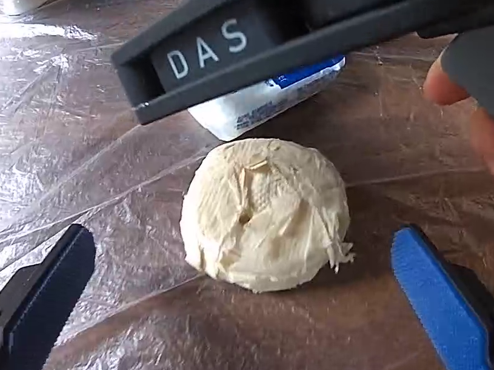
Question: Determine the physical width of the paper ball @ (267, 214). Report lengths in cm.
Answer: Roughly 5.5 centimeters

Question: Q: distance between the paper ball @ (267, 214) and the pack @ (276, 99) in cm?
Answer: Roughly 5.8 centimeters

